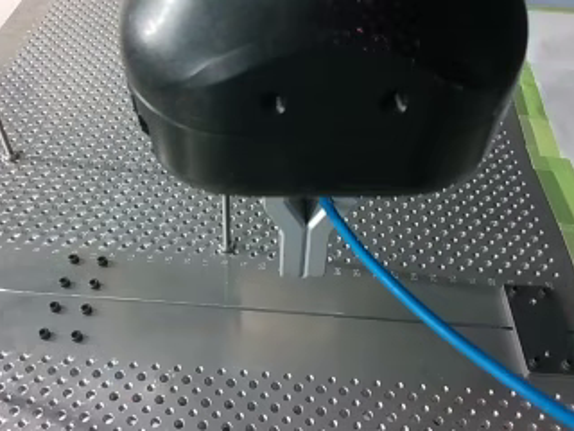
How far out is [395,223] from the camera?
0.632 m

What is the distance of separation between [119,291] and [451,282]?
0.341m

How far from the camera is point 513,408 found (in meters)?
0.484

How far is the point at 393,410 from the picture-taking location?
475mm

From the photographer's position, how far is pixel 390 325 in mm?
535

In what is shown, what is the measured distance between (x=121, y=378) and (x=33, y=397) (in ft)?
0.243

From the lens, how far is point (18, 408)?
450 millimetres

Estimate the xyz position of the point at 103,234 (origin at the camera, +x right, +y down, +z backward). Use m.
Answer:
(-0.202, 0.021, -0.590)

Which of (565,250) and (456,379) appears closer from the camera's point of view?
(456,379)

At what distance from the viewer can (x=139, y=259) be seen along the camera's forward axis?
569 mm

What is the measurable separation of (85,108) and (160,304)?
1.146 ft

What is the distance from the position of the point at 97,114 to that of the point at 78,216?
19.1 cm

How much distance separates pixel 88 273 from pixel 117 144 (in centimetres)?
20.9

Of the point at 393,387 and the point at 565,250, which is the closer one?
the point at 393,387

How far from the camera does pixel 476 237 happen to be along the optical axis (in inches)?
24.56

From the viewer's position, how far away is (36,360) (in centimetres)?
48.1

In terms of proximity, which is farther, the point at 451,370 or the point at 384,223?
the point at 384,223

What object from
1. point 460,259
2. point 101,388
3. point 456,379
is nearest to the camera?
point 101,388

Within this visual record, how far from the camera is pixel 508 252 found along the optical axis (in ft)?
2.010

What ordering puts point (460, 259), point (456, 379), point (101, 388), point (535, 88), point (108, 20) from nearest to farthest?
point (101, 388) < point (456, 379) < point (460, 259) < point (535, 88) < point (108, 20)

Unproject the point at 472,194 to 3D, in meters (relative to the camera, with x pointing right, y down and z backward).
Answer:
(0.223, -0.025, -0.672)

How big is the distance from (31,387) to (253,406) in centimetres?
19.5

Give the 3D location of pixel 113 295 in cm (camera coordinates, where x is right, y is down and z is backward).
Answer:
(-17.3, 8.0, -53.5)
